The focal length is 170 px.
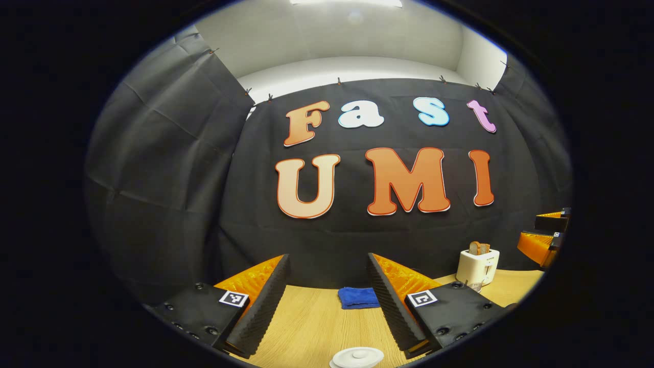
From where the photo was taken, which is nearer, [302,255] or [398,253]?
[398,253]

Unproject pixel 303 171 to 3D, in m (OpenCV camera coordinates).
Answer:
(-0.107, -0.076, 0.727)

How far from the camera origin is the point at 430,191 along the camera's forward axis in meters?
0.559

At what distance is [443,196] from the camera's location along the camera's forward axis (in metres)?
0.541

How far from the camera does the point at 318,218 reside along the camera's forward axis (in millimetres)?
655

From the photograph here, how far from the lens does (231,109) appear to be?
0.797 metres

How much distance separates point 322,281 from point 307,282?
0.220ft

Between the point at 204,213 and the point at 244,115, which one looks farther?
the point at 244,115

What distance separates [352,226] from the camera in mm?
619

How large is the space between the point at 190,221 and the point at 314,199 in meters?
0.569

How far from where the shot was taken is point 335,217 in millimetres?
642

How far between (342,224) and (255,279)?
557mm

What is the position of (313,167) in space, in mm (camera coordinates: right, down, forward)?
(-60, -96, 721)

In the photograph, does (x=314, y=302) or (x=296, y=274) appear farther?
(x=296, y=274)

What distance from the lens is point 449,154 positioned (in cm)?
57.6

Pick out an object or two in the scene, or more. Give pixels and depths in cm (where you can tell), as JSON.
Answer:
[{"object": "folded blue cloth", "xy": [359, 297], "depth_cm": 42.7}, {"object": "white teacup lid", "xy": [357, 356]}, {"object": "white toaster", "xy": [477, 266]}, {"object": "wooden table", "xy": [311, 327]}]

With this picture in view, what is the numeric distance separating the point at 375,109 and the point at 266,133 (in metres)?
0.637

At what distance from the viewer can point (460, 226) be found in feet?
1.652
